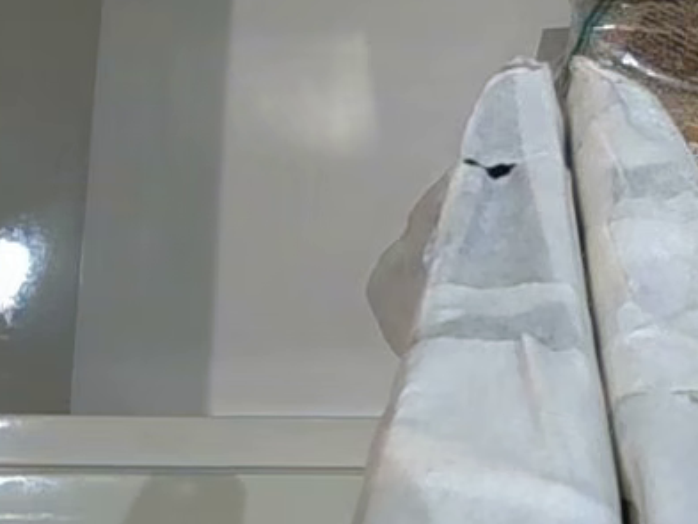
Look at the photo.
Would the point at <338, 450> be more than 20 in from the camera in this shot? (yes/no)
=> No
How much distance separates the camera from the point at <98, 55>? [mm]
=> 563 mm
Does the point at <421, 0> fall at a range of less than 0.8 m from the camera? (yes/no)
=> Yes
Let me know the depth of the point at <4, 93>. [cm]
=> 45.0 cm
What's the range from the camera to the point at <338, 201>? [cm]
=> 54.1 cm
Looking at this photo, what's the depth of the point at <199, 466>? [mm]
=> 378 mm
